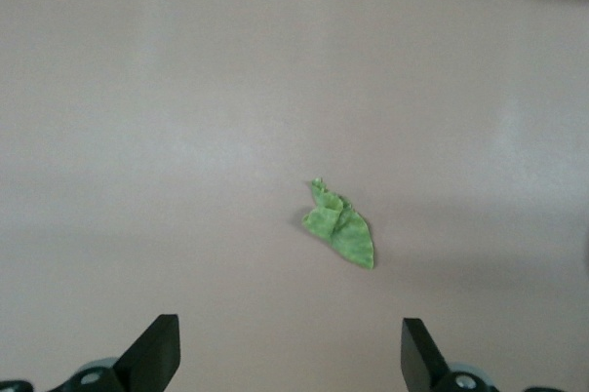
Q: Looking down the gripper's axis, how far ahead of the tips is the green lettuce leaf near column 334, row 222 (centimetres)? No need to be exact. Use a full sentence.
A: The forward distance from the fingertips along the approach axis to the green lettuce leaf near column 334, row 222 is 36 centimetres.
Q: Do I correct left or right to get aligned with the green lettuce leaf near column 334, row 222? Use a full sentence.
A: To grasp the green lettuce leaf near column 334, row 222, the jaws have to slide right.
